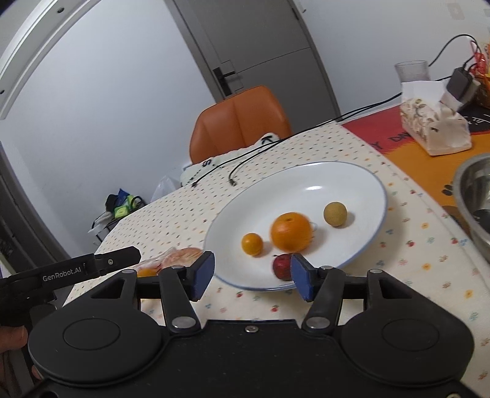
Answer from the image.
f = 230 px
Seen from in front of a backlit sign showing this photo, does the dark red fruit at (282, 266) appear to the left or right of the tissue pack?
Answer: left
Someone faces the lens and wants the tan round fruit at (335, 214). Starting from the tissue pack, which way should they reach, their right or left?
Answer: right
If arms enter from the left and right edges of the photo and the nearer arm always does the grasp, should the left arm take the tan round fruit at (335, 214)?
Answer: no
